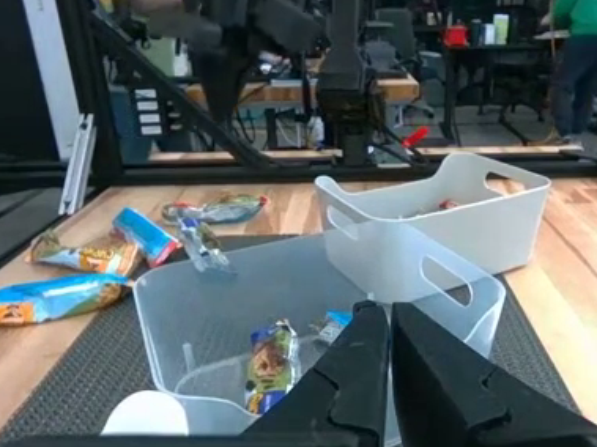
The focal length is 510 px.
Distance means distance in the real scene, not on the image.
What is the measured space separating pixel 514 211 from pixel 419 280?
129 mm

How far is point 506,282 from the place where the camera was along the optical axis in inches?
18.04

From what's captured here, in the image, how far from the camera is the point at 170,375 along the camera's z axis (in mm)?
349

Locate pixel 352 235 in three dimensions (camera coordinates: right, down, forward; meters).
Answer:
(0.041, 0.009, 0.384)

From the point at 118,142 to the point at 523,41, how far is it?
298.8cm

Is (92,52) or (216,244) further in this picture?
(92,52)

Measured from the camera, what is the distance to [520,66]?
3.149m

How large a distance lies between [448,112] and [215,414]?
10.439 feet

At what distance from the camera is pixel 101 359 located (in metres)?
0.391

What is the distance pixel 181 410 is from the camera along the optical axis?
21.4 cm

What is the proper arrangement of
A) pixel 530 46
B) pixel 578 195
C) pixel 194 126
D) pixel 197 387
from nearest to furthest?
1. pixel 197 387
2. pixel 578 195
3. pixel 194 126
4. pixel 530 46

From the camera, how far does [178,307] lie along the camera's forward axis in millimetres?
351

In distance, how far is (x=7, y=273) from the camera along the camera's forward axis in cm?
53.7

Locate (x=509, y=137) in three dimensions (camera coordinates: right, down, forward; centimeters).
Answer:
(133.0, -54.1, 314.8)

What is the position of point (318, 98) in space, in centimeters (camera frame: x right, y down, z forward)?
(3.0, -17.1, 71.3)

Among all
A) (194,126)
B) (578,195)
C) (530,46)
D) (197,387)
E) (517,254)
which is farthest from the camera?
(530,46)

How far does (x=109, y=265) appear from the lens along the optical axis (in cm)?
50.7

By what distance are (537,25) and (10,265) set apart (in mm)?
3323

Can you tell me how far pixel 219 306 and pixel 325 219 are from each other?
159 mm

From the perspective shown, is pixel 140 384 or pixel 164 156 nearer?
pixel 140 384

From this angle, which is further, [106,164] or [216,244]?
[106,164]

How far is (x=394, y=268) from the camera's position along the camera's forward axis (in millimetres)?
391

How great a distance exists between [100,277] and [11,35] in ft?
2.239
